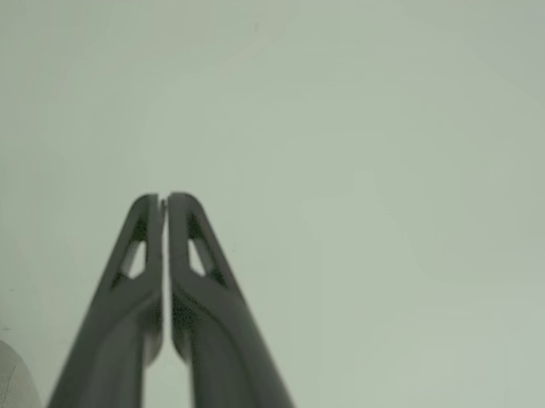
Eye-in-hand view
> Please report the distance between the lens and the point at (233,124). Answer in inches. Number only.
25.7
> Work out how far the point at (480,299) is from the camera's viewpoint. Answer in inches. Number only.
35.7
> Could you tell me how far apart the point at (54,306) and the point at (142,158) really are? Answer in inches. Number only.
12.4
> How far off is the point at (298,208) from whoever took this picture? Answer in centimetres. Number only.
74.7
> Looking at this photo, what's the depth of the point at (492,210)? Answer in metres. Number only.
0.797
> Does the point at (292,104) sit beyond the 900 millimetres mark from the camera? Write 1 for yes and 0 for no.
0
